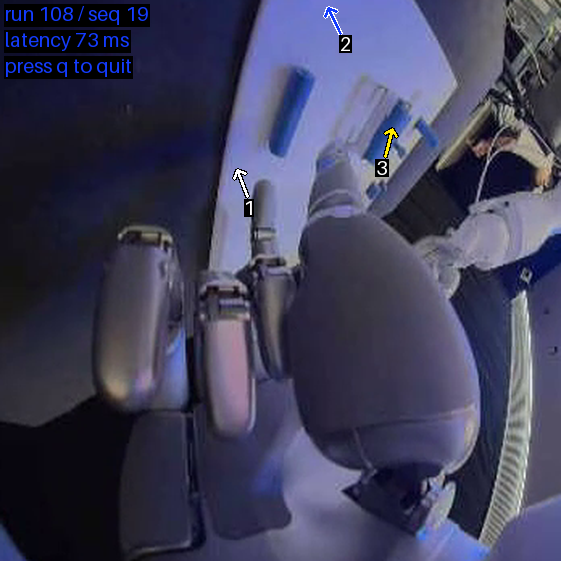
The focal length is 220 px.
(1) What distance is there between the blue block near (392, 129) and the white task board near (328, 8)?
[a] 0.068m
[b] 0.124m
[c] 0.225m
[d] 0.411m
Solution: b
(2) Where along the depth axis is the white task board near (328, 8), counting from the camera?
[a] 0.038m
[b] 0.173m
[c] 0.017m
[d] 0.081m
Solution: d
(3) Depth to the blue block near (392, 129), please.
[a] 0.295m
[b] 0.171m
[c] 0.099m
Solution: b
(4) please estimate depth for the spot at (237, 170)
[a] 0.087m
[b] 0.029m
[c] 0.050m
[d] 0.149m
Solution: d
